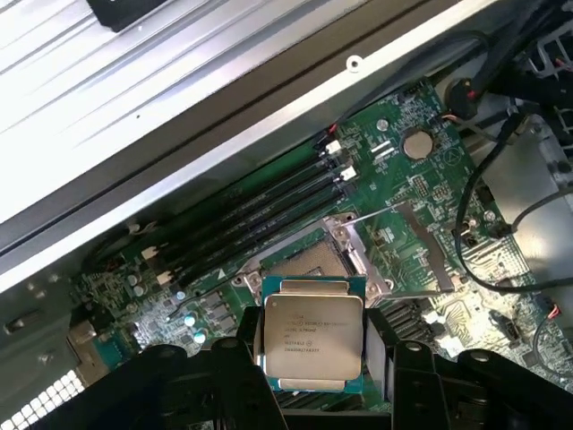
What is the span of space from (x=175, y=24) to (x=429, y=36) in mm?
239

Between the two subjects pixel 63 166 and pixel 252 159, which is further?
pixel 63 166

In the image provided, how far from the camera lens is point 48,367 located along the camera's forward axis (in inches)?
8.31

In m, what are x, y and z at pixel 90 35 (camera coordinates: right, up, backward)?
(-0.157, 0.148, -0.280)

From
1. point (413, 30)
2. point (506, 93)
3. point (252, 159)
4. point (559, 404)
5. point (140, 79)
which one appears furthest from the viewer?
point (140, 79)

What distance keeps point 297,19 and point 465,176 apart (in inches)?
6.84

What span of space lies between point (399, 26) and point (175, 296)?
0.235 metres

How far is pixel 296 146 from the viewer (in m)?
0.255

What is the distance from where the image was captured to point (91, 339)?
10.26 inches

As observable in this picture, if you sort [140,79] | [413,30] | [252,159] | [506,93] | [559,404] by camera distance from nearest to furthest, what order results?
[559,404] < [413,30] < [252,159] < [506,93] < [140,79]

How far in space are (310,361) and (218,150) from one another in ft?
0.285

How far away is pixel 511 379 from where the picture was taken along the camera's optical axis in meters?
0.087

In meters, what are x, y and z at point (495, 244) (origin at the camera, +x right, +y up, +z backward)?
(0.154, -0.018, -0.256)

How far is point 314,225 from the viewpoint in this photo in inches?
10.18

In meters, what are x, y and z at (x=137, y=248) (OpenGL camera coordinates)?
(-0.113, -0.022, -0.268)

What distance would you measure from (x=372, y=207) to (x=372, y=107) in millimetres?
73

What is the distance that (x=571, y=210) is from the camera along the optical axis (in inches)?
10.53

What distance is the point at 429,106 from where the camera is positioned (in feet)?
0.825

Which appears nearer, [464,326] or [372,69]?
[372,69]

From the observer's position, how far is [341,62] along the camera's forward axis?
10.4 centimetres

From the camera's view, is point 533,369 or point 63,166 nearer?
point 533,369

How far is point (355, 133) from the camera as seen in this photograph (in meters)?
0.255
